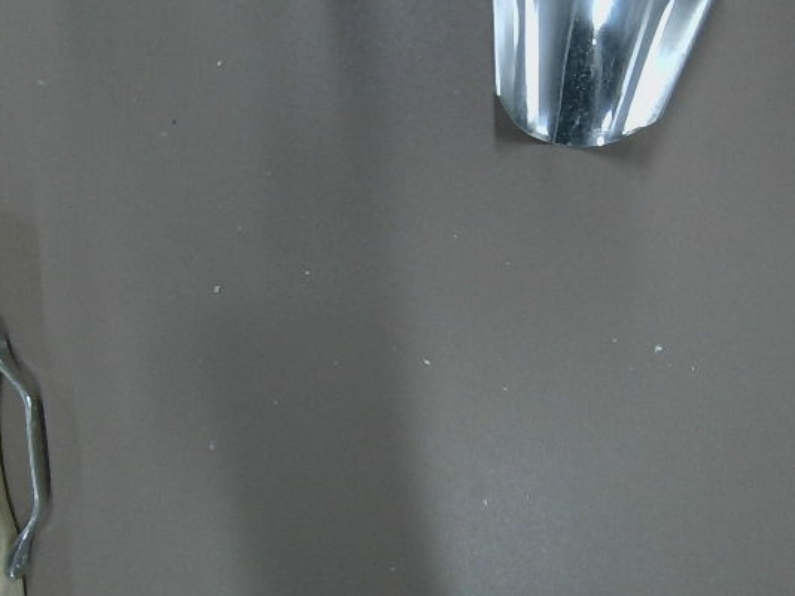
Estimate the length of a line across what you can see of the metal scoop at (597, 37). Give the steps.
Actual size: about 8.1 cm
Edge pixels: (495, 37), (697, 37)
Size in the image = 697 - 495 = 202 px
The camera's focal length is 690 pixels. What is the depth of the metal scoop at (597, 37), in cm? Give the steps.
Distance from the camera = focal length * actual size / size in the image = 690 * 8.1 / 202 = 27.7 cm
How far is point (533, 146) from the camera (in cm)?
30.6
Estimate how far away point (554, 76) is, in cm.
28.8
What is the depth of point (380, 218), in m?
0.313
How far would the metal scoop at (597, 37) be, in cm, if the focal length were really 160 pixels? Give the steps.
Distance from the camera = focal length * actual size / size in the image = 160 * 8.1 / 202 = 6.4 cm
